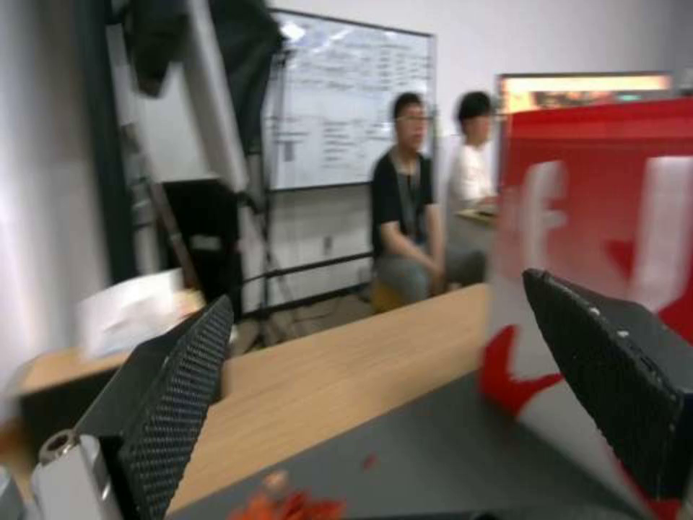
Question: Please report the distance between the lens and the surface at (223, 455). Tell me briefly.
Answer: Around 41 centimeters.

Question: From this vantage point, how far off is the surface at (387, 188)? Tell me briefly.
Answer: 195 centimeters from the camera.

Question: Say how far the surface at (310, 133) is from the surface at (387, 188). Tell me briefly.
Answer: approx 81 centimeters

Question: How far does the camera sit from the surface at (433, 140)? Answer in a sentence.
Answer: The camera is 304 centimeters from the surface at (433, 140).

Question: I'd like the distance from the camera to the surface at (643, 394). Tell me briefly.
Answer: Depth: 7 centimeters.

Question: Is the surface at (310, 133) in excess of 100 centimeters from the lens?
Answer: yes

